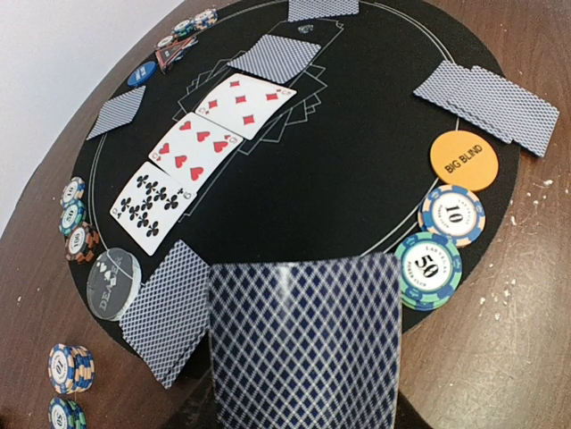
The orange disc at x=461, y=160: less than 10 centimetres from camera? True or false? False
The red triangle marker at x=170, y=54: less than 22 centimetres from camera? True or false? False
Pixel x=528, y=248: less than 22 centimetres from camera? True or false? True
